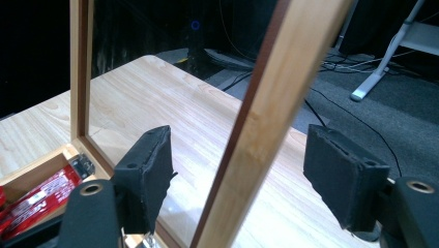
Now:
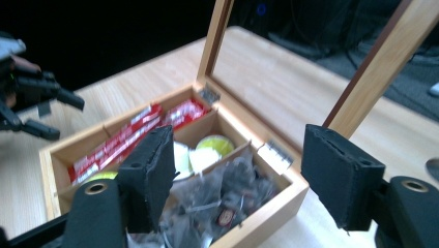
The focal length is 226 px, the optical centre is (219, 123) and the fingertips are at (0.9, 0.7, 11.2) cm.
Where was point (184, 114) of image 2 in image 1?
[50, 194]
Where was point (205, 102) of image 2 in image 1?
[79, 176]
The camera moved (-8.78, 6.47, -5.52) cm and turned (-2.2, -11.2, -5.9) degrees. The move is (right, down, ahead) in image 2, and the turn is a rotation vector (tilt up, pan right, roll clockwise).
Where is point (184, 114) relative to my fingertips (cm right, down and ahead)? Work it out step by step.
Match in image 1: (50, 194)
Lens distortion: small
With the camera's turn undone = (50, 194) rotated by (2.2, 11.2, 5.9) degrees = (107, 164)
Shift in x = 107 - 184 = -77 px
Pixels from centre = 107 - 219 = -112 px
Depth = (focal length * move right - pixels from centre * move ahead) / shift = (226 * (-8.78) - (-112) * (-5.52)) / (-77) = (-1984.28 - 618.24) / (-77) = -2602.52 / (-77) = 33.8 cm
Right of the camera: about -5.1 cm
Down from the camera: about -1.5 cm
Offset = (right, down, depth) - fingertips = (-5.1, -1.5, 33.8) - (0.9, 0.7, 11.2) = (-6.0, -2.2, 22.6) cm
If I closed now, would that point be between the fingertips? no
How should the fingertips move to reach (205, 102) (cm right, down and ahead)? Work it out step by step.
Match in image 1: (79, 176)
Lens distortion: small
With the camera's turn undone = (79, 176) rotated by (2.2, 11.2, 5.9) degrees = (131, 151)
Shift in x = 131 - 205 = -74 px
Pixels from centre = 131 - 219 = -88 px
Depth = (focal length * move right - pixels from centre * move ahead) / shift = (226 * (-8.78) - (-88) * (-5.52)) / (-74) = (-1984.28 - 485.76) / (-74) = -2470.04 / (-74) = 33.4 cm
Right of the camera = (x - centre x) * depth / focal length = (205 - 219) * 33.4 / 226 = -2.1 cm
Down from the camera = (y - centre y) * depth / focal length = (102 - 123) * 33.4 / 226 = -3.1 cm
Offset = (right, down, depth) - fingertips = (-2.1, -3.1, 33.4) - (0.9, 0.7, 11.2) = (-3.0, -3.8, 22.2) cm
If I closed now, would that point be between the fingertips? no
